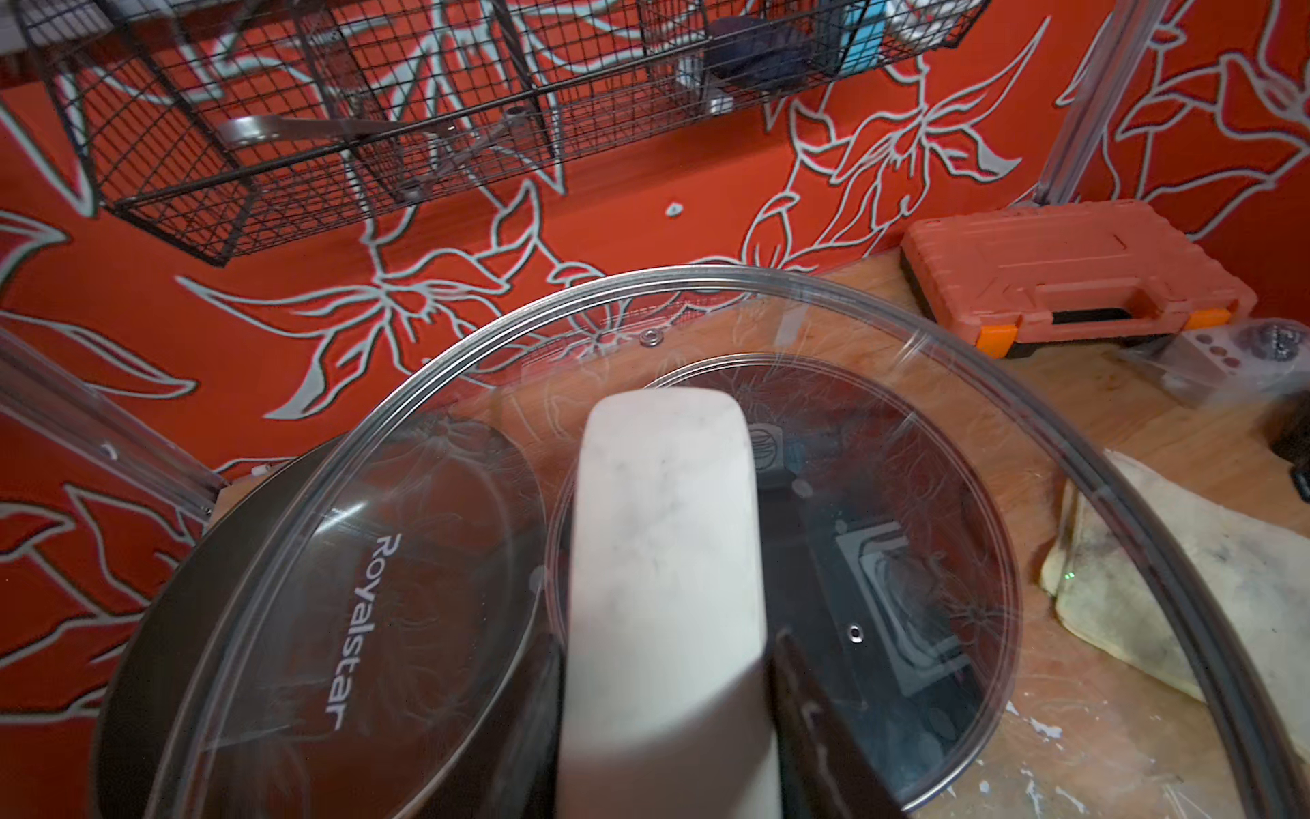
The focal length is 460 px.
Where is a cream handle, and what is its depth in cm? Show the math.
Pixel: (666, 511)
Edge pixels: (567, 603), (764, 603)
Size in the image = 764 - 567 = 197 px
Physical size ≈ 3.7 cm
Depth = focal length * physical size / size in the image = 460 * 3.7 / 197 = 8.6 cm
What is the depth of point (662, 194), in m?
0.51
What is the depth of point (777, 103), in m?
0.49
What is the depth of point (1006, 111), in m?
0.59
